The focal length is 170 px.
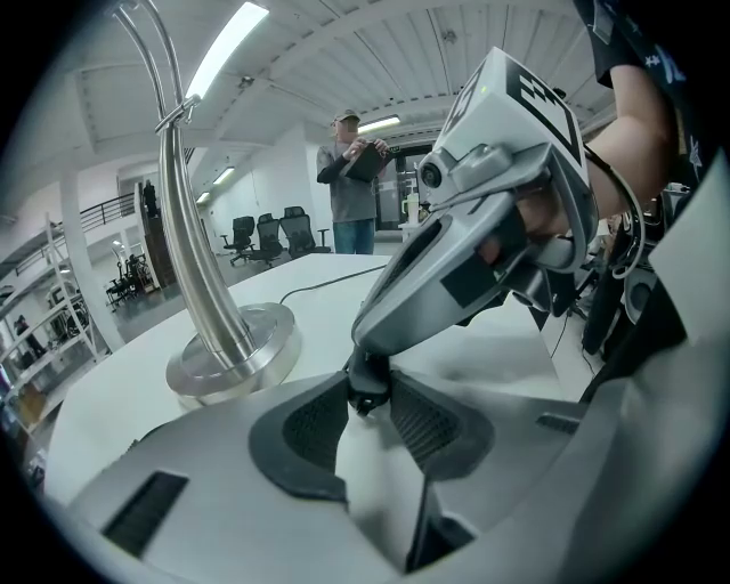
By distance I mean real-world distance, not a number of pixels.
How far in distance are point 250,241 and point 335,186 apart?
3335 millimetres

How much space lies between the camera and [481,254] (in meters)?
0.08

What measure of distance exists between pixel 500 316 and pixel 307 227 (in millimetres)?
2839

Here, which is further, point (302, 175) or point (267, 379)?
point (302, 175)

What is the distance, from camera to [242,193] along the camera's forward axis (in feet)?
11.47

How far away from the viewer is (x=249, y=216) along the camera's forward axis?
136.62 inches

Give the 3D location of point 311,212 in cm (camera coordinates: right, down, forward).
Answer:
(-98.3, -142.7, 295.9)

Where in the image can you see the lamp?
[201, 262]

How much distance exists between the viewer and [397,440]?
0.09 metres

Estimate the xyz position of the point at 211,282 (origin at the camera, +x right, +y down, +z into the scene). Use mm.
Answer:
(-126, -6, 114)

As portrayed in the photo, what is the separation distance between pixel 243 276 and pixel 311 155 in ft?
8.46

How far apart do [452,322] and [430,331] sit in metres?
0.01

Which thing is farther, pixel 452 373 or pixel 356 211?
pixel 356 211

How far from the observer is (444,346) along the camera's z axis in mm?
166

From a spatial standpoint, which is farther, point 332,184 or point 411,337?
point 332,184

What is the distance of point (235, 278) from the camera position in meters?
2.82

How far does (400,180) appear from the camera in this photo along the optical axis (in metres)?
3.92

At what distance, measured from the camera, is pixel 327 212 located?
10.511 feet
